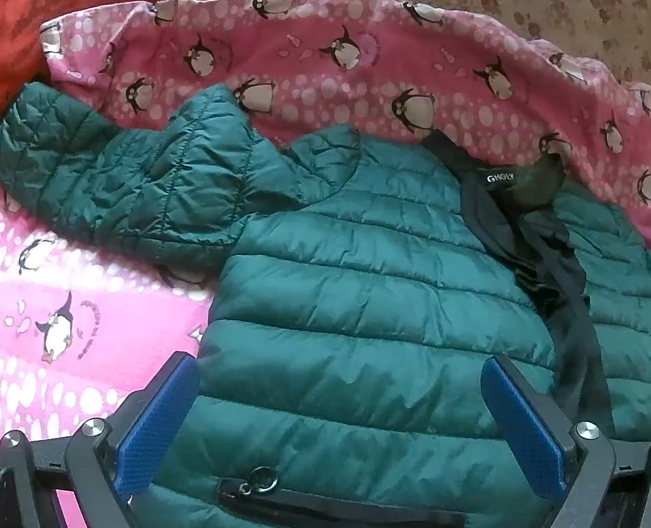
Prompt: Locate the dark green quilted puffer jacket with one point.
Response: (371,302)

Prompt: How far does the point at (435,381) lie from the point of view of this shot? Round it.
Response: 14 centimetres

